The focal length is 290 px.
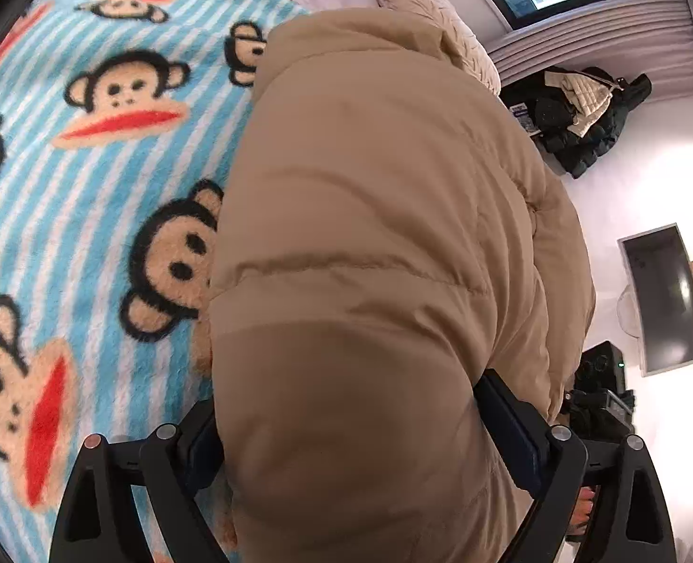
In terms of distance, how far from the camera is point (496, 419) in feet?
0.268

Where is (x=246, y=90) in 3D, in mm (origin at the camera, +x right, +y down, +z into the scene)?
(-65, -120, 148)

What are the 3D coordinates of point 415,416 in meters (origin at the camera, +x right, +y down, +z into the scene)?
(0.017, 0.033, 0.065)

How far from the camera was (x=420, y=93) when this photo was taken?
0.263ft

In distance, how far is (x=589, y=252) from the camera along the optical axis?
3.985 feet

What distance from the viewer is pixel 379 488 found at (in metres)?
0.061

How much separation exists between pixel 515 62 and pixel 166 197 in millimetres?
1853

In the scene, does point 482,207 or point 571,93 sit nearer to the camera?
point 482,207

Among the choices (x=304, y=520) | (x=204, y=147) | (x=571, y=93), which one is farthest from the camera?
(x=571, y=93)

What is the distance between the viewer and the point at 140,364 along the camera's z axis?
0.291 ft

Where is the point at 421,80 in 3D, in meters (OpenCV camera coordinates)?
(0.025, -0.070, 0.082)

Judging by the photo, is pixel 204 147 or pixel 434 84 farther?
pixel 204 147

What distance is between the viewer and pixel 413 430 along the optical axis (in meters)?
0.065

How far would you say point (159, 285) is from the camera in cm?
10.3

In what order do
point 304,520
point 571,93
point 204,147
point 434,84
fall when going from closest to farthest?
point 304,520 < point 434,84 < point 204,147 < point 571,93

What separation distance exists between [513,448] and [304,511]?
65 millimetres

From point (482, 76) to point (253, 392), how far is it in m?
0.617

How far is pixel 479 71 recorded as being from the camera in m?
0.404

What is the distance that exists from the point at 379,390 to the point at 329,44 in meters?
0.121

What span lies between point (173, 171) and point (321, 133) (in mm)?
87

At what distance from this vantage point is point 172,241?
0.111 meters

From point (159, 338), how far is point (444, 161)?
0.120 meters

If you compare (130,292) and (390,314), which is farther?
(130,292)
